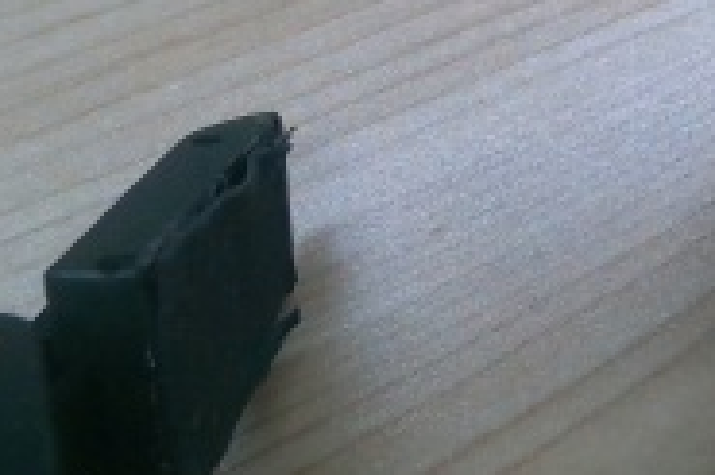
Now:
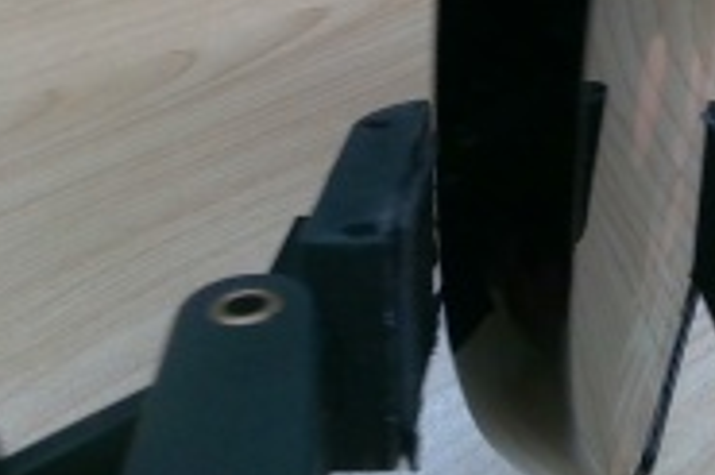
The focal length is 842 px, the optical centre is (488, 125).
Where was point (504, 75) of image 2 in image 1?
moved
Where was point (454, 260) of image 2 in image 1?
on the gripper
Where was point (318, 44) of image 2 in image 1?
out of view
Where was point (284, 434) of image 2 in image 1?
on the gripper
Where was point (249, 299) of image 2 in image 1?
on the gripper
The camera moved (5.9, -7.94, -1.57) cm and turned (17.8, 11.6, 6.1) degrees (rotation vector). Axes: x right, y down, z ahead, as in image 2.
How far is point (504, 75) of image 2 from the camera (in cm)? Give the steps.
Same point in image 1: it moved, so can't triangulate
Depth ~ 7.5 cm
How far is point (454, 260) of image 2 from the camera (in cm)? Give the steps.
Same point in image 1: it moves with the camera, so can't triangulate
Depth ~ 8.5 cm
